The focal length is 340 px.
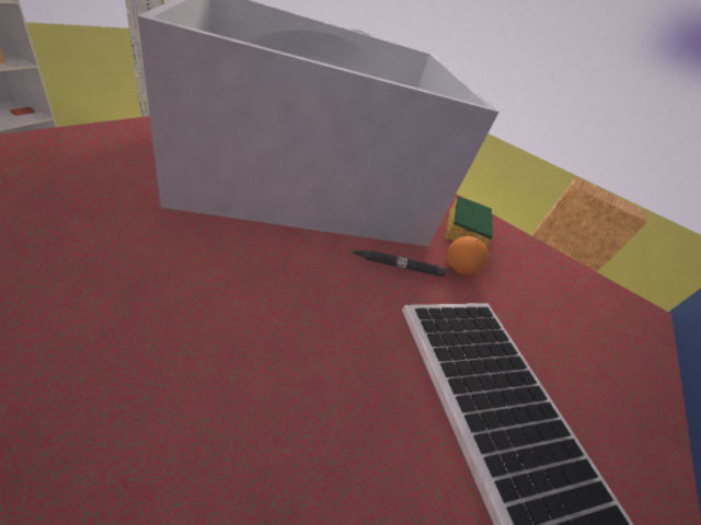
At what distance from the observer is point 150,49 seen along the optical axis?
1.133ft

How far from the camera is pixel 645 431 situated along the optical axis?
0.398 meters

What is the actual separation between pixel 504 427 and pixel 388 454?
0.123 m

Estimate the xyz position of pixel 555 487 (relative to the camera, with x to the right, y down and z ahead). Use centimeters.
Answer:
(18.2, 19.9, 30.5)

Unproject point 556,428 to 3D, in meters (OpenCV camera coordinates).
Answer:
(0.210, 0.169, 0.350)

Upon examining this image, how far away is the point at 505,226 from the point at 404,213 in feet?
0.939

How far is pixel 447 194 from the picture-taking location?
19.61 inches

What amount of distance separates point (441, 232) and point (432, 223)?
0.277 ft

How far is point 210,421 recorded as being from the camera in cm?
28.8

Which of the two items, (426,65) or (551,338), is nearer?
(551,338)

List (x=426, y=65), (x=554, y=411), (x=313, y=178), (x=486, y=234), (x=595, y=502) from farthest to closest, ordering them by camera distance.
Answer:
(x=426, y=65)
(x=486, y=234)
(x=313, y=178)
(x=554, y=411)
(x=595, y=502)

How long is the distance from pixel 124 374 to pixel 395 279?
327mm

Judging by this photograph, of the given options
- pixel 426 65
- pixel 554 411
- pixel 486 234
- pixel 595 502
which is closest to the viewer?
pixel 595 502

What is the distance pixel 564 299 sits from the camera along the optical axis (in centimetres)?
55.4

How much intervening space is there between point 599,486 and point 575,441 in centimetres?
4.0

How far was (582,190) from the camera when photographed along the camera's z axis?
1.800m

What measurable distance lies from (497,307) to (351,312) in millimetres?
225

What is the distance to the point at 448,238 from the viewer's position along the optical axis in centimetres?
59.3

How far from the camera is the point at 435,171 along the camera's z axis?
0.471 metres

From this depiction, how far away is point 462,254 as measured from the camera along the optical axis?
49.8cm

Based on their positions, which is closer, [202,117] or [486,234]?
[202,117]

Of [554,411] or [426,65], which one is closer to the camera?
[554,411]

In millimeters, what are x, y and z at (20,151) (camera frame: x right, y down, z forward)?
(-458, -154, 478)
